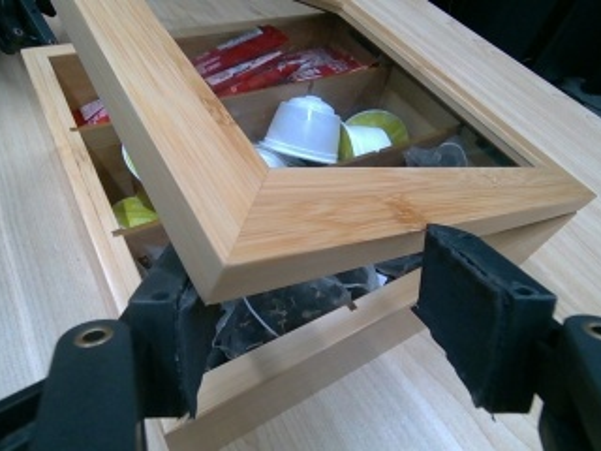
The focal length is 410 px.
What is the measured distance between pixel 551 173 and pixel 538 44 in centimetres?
161.2

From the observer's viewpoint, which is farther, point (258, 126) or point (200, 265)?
point (258, 126)

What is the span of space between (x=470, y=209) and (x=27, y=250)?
0.764ft

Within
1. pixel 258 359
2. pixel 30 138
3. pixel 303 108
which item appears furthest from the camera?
pixel 30 138

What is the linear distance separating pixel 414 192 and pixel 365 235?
0.147 feet

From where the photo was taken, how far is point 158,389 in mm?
73

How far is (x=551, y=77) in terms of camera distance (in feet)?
5.640

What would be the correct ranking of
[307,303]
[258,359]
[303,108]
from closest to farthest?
[258,359]
[307,303]
[303,108]

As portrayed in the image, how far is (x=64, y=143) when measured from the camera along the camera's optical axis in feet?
0.606

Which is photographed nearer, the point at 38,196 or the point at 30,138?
the point at 38,196

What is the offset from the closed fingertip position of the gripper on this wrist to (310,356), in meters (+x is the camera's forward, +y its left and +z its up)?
(0.033, 0.001, -0.040)

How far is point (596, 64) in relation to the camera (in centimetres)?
186.5

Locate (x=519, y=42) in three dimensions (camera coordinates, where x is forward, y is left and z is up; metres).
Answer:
(1.461, -0.771, 0.647)

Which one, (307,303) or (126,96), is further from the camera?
(307,303)

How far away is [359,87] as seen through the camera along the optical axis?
281mm

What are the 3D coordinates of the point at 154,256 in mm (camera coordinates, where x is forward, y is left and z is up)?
(174, 63, -13)

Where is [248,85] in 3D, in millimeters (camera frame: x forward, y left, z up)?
(249, 32, 86)

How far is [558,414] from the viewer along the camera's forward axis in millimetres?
67

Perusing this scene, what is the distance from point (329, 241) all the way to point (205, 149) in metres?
0.035

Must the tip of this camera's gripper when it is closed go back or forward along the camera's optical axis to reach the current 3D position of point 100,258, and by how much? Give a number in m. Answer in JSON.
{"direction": "forward", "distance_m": 0.040}

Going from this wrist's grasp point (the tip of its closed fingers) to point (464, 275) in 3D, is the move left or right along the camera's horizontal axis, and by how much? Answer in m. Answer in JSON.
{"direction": "right", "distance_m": 0.028}

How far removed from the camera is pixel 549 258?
0.999 feet

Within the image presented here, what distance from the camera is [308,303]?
0.547ft

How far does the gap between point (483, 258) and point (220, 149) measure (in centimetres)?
6.1

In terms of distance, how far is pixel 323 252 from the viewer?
3.42 inches

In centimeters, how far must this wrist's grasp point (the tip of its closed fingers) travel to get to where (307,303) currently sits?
6.0

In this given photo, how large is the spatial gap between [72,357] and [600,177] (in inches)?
17.67
